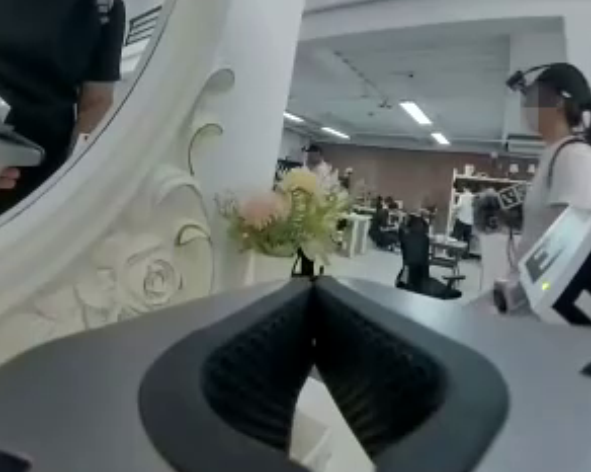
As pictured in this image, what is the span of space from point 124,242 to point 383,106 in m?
4.547

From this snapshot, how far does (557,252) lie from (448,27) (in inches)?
99.46

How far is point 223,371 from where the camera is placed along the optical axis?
78mm

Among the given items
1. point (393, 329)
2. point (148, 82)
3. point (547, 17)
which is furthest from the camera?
point (547, 17)

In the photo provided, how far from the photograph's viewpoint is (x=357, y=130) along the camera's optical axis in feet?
15.576

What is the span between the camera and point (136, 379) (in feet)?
0.216

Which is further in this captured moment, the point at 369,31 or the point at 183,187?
the point at 369,31

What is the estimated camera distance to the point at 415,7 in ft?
6.063

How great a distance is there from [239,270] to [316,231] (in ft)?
0.392

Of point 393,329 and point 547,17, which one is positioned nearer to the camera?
point 393,329

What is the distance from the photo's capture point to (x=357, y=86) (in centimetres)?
378.3

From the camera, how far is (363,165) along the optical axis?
5062 mm

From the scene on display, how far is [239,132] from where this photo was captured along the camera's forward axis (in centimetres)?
37.8

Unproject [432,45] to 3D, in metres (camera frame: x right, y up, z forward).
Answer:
(1.294, 1.700, 2.275)

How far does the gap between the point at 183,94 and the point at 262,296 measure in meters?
0.233

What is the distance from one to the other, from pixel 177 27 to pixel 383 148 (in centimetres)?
508.1

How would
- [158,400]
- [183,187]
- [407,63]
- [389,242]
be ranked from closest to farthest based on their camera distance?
[158,400], [183,187], [407,63], [389,242]

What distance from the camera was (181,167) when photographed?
29.2cm

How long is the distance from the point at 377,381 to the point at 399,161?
208.88 inches

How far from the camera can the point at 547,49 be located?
1.762 meters

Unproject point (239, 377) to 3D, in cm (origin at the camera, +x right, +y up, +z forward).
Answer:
(-1.5, -3.9, 8.4)

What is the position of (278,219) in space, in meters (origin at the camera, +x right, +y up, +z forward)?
(-0.021, 0.019, 0.384)

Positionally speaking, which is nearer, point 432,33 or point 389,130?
point 432,33
